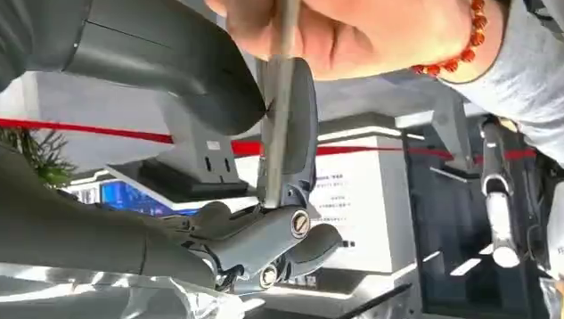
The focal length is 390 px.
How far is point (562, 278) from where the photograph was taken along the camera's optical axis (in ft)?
5.054

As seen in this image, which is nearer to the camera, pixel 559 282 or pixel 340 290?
pixel 559 282

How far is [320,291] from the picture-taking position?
18.858ft

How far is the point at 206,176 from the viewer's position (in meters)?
1.174

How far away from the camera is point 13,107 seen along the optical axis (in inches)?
100.91

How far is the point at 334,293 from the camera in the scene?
563.3cm

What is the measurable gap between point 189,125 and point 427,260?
19.249 feet

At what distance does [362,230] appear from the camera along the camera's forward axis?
547.6 cm

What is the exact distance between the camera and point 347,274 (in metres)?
5.549

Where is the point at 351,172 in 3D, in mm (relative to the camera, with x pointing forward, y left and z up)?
(5648, -994, -181)

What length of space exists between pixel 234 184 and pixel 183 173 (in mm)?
189

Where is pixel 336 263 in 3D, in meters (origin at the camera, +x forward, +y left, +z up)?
(5.649, -0.770, -1.484)

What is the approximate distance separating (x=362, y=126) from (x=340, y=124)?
11.75 inches

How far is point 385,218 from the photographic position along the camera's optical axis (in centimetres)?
532.1

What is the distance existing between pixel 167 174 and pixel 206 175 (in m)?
0.115

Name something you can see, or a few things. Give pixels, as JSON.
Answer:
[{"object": "thin grey card", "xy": [280, 87]}]
